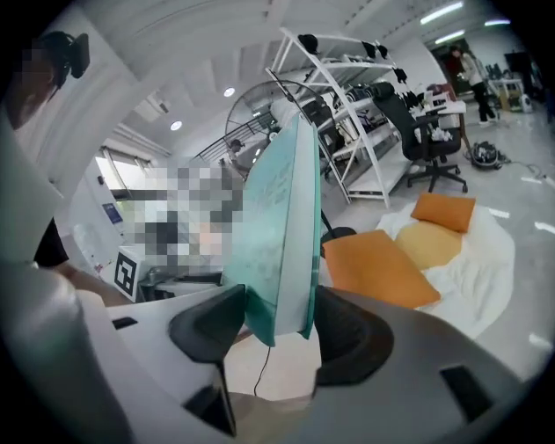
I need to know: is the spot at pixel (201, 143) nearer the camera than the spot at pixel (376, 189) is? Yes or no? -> No.
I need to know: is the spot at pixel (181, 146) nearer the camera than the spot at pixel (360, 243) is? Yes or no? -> No.
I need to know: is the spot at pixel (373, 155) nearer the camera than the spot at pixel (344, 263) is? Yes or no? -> No.
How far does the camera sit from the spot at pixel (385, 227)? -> 73.7 cm.
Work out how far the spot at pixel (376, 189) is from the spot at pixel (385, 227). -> 77.0 cm.
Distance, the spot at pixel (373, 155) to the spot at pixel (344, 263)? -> 106.8 cm.
